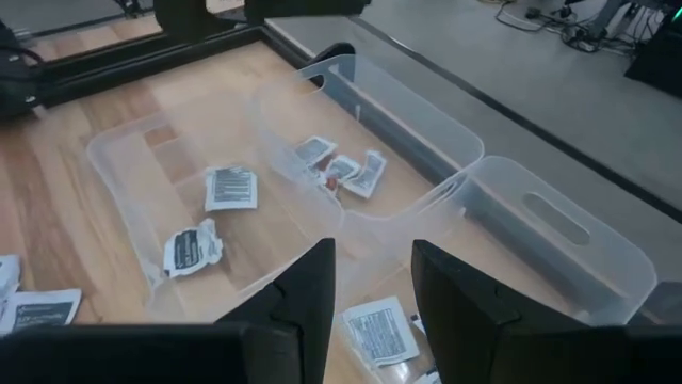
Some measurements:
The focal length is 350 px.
In the actual world, the point at <582, 201> is how far from the point at <405, 111>?
[A] 2.6 ft
[B] 1.5 ft
[C] 4.6 ft
[D] 0.8 ft
C

How far into the scene is the point at <410, 76>, counting from the camera?
[A] 6.6 ft
[B] 3.9 ft
A

Guess how far the point at <405, 111> is from the lens.
[A] 0.6 ft
[B] 1.2 ft
B

Going by depth from the camera, is the point at <215, 304> the nearer one relative to the point at <570, 16>?
[A] No
[B] Yes
B

How far away from the viewer does the point at <582, 201> sit?
[A] 2.5 ft
[B] 4.7 ft
B

